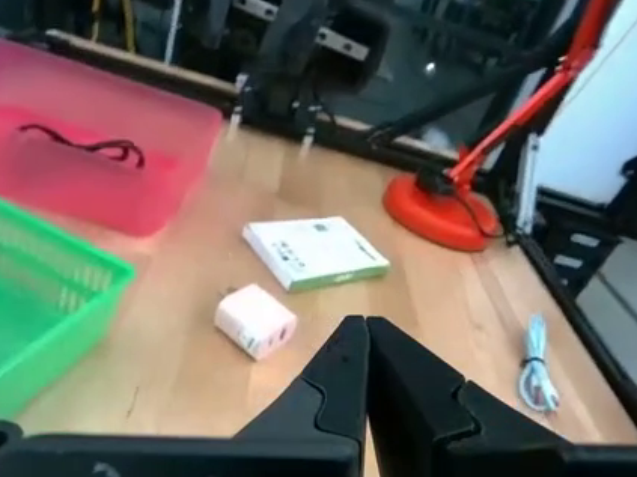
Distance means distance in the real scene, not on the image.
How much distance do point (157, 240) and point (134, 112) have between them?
0.624 feet

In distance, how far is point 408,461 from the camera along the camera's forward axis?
0.07 meters

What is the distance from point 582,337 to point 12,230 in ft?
1.70

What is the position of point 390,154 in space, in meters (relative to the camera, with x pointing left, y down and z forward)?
(-0.109, -0.127, 0.744)

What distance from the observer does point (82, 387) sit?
0.27 m

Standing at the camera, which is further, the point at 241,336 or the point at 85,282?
the point at 241,336

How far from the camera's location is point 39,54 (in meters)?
0.51

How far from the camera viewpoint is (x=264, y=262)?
0.43 meters

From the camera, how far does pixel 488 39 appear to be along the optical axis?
3.23m

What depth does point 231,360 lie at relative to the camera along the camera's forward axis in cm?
32.7

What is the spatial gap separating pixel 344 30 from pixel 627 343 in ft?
7.54

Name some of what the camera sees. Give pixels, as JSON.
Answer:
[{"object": "black cord", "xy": [88, 146]}]

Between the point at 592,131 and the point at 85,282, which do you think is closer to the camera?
the point at 85,282

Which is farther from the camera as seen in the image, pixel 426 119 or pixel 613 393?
pixel 426 119

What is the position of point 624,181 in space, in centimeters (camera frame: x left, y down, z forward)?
(-49.2, -9.2, 79.4)

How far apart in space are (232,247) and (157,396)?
0.585 ft

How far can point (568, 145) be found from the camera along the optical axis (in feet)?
9.70

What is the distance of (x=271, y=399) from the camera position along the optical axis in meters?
0.31
